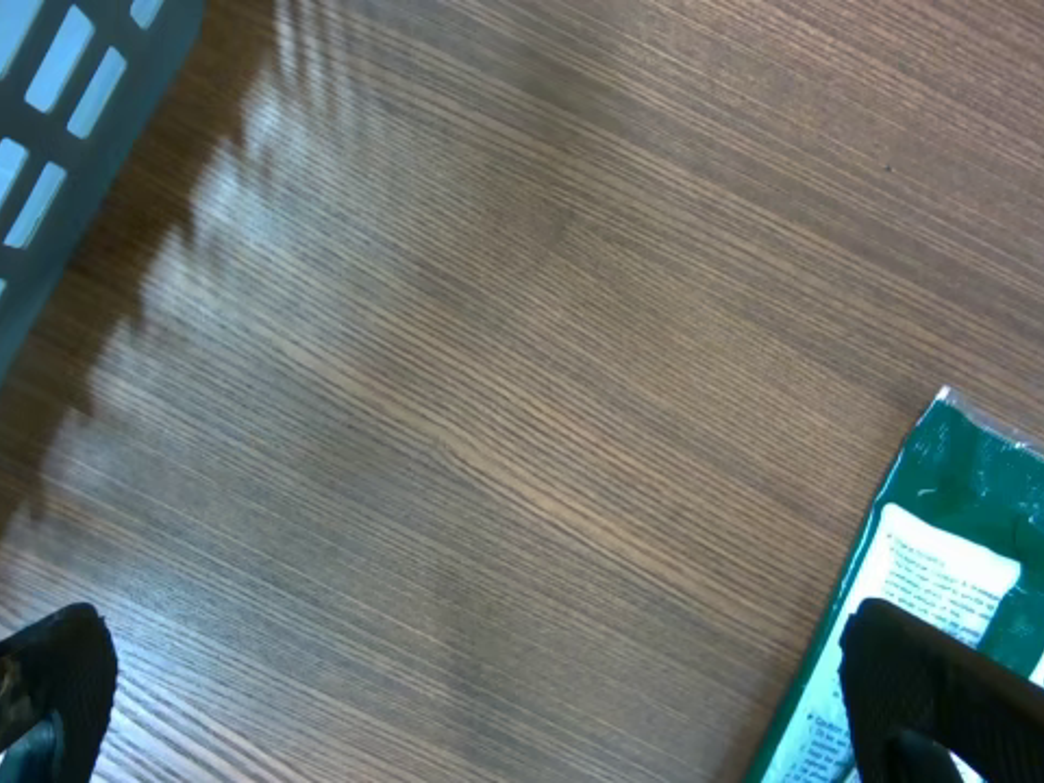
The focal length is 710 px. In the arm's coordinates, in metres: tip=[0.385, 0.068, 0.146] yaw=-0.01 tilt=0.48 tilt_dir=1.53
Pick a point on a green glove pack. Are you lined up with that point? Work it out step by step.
Green glove pack: at (1005, 547)
Where the gripper would land: (473, 497)
Offset right in the picture ~ 0.190 m
Offset up in the picture ~ -0.016 m
Picture right, in the arm's axes = (cos(yaw), sin(yaw)) = (cos(-0.01), sin(-0.01)) = (1.000, -0.010)
Picture up, in the arm's axes = (-sin(yaw), cos(yaw)) = (0.010, 1.000)
Move = offset right * picture right + offset up * picture up = 0.190 * (1.000, -0.010) + (-0.016) * (0.010, 1.000) = (0.190, -0.018) m
Target = tip + move = (0.385, 0.068) + (0.190, -0.018) = (0.575, 0.050) m
Length of the move = sqrt(0.190**2 + (-0.018)**2) = 0.191 m
Lined up (within 0.02 m)? 0.191 >= 0.02, so no
